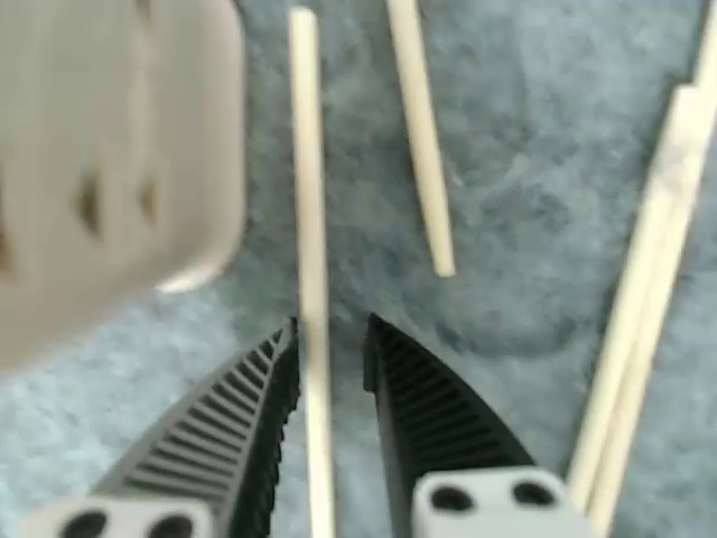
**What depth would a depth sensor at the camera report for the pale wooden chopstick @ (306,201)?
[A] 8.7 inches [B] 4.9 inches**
B

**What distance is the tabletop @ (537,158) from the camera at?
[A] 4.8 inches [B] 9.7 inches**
A

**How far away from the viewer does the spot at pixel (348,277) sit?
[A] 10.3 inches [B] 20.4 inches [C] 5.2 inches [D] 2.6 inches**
C

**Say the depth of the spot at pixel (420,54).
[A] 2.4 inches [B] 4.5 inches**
B

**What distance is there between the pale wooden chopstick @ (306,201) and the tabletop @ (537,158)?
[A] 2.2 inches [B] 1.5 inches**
A

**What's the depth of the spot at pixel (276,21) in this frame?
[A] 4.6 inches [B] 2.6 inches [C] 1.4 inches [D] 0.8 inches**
A

